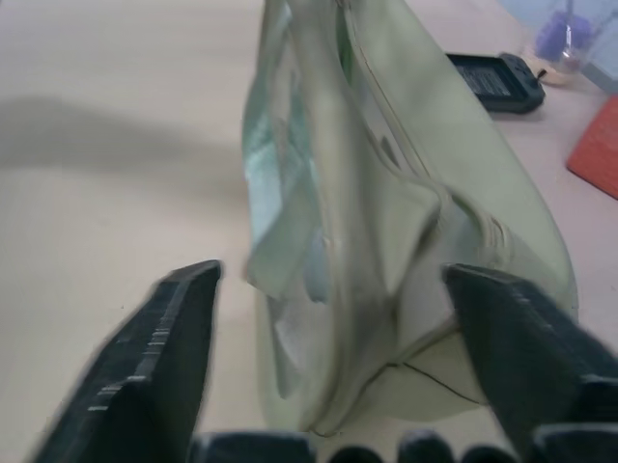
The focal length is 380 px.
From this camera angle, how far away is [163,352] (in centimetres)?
6.4

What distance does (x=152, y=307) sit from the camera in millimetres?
73

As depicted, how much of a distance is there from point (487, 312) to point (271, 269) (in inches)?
3.59

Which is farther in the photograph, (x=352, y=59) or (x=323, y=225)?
(x=352, y=59)

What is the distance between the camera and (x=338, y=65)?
13.3 centimetres

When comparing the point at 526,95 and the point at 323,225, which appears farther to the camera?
the point at 526,95

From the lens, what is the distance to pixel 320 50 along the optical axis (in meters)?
0.131

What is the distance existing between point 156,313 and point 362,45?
151mm

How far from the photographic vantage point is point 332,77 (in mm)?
123

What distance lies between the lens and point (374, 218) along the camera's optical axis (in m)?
0.102

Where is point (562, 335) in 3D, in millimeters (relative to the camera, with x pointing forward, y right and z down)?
(66, 44, 18)

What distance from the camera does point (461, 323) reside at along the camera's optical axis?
3.82 inches

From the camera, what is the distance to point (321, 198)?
10.2 cm

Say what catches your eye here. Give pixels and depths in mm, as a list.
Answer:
- black controller (492, 81): 467 mm

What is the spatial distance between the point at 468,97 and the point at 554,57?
0.512 metres

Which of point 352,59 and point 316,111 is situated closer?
point 316,111

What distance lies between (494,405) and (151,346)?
0.227ft

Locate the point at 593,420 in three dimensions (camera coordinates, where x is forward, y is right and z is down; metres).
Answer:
(0.061, 0.046, 0.030)
